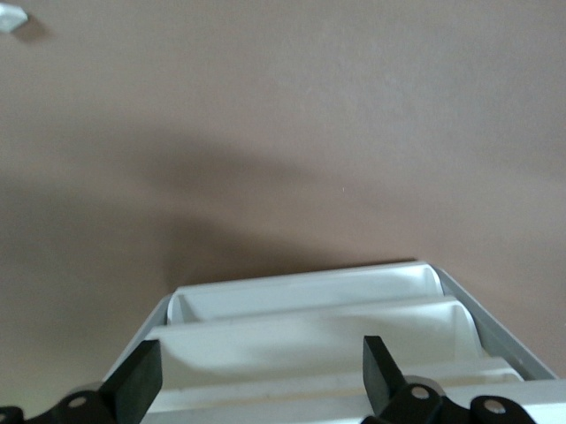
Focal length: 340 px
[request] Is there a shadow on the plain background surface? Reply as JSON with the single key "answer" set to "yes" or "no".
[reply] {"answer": "yes"}
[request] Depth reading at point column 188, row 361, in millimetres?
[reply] 276 mm
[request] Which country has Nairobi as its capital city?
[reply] Nairobi is the capital of Kenya.
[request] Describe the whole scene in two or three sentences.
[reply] A white tiered plastic unit with grey sides stands against a plain brownish-beige surface, which has soft shadows on it. Two black gripper fingers reach in from the bottom of the view. A small part of a pale object shows in the top-left corner.
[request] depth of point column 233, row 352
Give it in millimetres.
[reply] 273 mm
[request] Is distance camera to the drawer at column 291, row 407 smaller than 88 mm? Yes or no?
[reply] no
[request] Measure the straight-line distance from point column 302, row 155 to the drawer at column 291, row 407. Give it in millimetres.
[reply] 205 mm
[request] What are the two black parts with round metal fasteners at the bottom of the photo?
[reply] Gripper fingers
